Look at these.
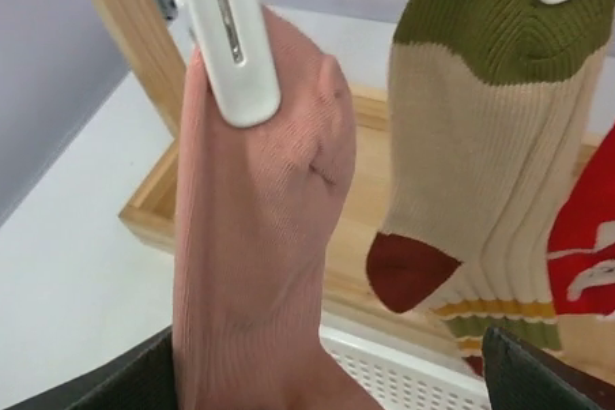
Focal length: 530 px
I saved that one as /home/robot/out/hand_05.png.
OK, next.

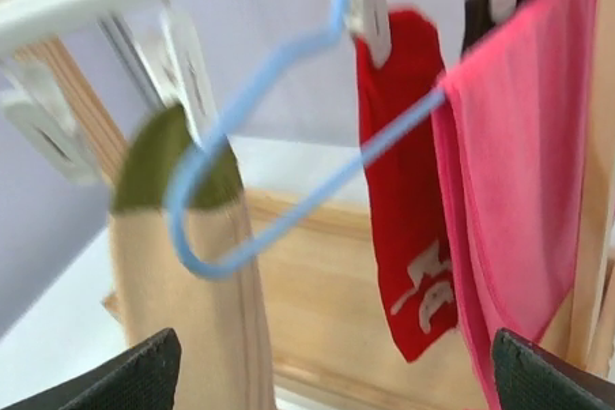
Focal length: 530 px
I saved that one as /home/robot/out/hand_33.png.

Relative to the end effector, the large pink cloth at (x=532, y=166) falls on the right.
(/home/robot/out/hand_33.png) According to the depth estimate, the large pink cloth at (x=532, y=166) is twenty-eight centimetres from the camera.
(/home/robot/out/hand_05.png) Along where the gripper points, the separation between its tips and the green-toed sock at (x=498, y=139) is six centimetres.
